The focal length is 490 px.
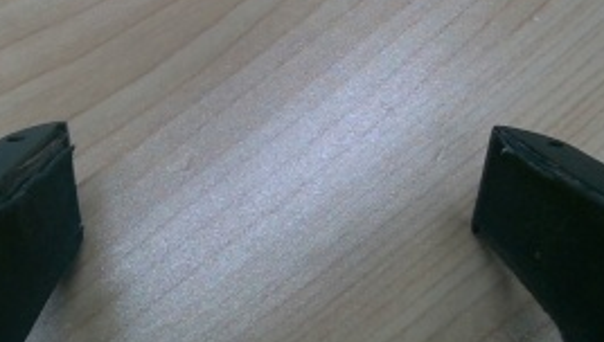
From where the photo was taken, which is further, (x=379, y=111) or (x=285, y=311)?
(x=379, y=111)

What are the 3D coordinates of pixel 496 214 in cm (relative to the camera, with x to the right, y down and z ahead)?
(3.5, 0.8, 9.2)

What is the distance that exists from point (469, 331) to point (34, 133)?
89mm

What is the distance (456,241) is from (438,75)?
4.1cm

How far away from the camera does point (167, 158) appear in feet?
0.345

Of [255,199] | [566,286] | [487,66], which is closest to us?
[566,286]

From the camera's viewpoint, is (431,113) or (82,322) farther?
(431,113)

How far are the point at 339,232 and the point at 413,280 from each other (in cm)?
1.7

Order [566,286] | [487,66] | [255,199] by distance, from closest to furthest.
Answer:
[566,286] → [255,199] → [487,66]

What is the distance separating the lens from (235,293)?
9.6cm

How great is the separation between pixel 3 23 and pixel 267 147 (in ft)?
0.242

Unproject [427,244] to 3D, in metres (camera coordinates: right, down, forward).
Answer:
(0.025, 0.015, 0.105)

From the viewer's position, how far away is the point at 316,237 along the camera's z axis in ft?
0.336

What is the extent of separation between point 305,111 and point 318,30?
0.024 m

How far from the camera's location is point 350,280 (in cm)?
10.0

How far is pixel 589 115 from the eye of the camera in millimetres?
123

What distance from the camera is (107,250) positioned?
0.096 metres

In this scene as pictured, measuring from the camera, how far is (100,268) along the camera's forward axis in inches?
3.70

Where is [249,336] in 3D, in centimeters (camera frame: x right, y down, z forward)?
(-1.0, 3.2, 9.3)

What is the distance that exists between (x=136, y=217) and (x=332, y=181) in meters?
0.042

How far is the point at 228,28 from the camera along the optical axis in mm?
121

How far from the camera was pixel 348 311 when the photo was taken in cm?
9.7

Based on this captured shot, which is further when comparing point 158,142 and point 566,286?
point 158,142
